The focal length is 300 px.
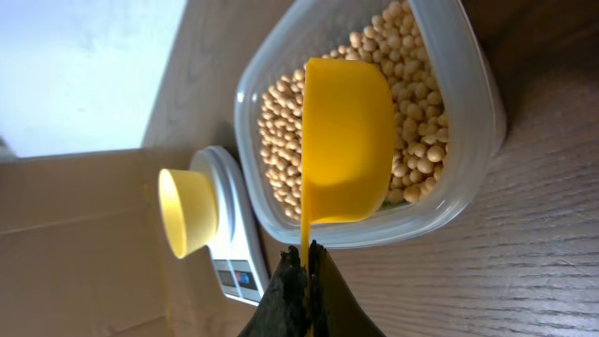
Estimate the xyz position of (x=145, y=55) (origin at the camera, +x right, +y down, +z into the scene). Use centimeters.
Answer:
(-30.7, -22.6, 61.5)

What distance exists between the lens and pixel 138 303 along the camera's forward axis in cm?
101.4

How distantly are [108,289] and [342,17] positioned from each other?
45.22 inches

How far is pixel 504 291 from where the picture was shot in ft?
0.512

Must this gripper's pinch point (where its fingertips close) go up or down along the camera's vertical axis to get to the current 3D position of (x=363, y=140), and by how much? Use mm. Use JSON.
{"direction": "up", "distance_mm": 43}

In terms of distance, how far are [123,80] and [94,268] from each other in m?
0.659

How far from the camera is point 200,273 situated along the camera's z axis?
0.636 meters

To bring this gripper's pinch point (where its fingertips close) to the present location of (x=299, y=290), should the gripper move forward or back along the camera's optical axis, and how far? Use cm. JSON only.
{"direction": "back", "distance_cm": 2.2}

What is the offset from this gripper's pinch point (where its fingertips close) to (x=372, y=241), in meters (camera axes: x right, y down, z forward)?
(0.035, -0.001, 0.043)

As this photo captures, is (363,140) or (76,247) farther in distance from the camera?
(76,247)

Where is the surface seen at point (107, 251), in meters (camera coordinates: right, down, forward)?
(-0.634, 0.283, 1.011)

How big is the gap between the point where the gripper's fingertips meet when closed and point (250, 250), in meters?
0.284

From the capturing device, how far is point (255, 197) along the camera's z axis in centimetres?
21.6

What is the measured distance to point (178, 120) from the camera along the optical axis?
25.21 inches

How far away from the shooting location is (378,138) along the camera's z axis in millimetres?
101

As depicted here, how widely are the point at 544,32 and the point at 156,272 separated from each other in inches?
47.12

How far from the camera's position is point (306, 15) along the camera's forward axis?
156mm

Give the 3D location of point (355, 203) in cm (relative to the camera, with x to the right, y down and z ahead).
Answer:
(1.9, 1.2, 9.9)

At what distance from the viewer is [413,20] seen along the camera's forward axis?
0.136 m

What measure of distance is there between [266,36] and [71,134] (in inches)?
33.59

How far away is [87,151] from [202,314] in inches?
29.90

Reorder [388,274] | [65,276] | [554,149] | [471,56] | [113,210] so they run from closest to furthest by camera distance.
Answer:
[471,56] < [554,149] < [388,274] < [65,276] < [113,210]

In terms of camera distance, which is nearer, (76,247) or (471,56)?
(471,56)

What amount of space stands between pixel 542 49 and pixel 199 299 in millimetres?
712

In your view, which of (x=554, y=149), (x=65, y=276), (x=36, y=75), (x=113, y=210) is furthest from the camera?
(x=113, y=210)

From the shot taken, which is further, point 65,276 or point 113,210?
point 113,210

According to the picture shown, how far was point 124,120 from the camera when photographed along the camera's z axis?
879 mm
